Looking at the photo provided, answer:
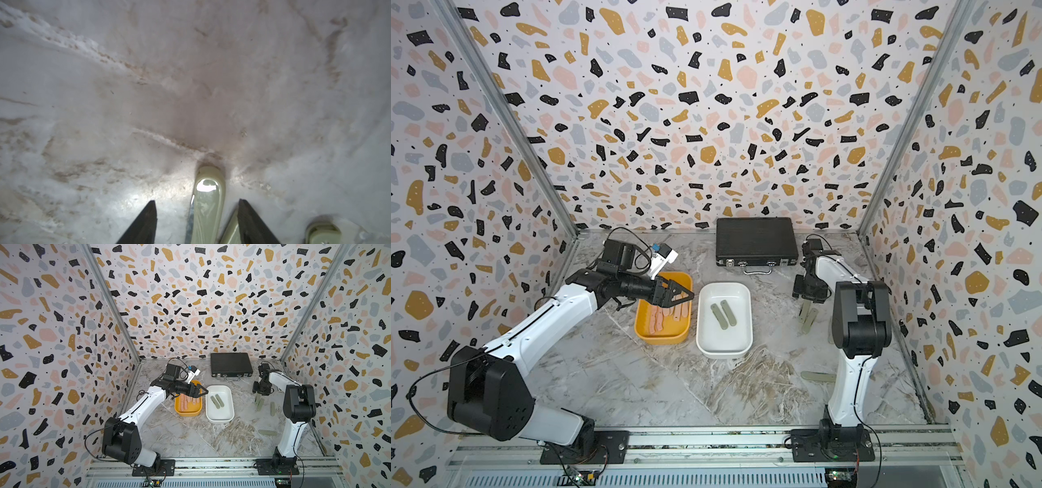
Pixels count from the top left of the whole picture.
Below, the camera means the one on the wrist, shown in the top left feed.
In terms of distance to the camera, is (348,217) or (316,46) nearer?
(316,46)

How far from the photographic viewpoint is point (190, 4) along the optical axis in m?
0.083

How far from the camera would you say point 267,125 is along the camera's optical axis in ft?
0.327

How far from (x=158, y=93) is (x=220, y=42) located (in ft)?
0.156

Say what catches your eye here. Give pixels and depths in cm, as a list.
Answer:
- blurred green knife [207, 199]: 10.3 cm

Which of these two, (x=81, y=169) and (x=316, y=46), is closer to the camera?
(x=316, y=46)

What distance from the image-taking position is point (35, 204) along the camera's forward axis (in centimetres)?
12.2

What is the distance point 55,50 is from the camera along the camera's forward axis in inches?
3.62

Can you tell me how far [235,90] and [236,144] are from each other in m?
0.035

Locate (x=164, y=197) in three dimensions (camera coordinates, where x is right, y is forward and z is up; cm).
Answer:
(-2.4, 11.7, -5.6)

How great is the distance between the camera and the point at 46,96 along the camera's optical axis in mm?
99

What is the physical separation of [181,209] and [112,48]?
11.7cm

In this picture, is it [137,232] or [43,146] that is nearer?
[137,232]

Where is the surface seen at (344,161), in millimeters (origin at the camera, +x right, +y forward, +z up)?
(107, 105, -27)

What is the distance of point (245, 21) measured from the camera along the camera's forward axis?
85mm

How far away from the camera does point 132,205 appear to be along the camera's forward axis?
4.71 inches

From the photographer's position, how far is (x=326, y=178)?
0.109m

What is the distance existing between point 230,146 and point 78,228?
0.143 meters
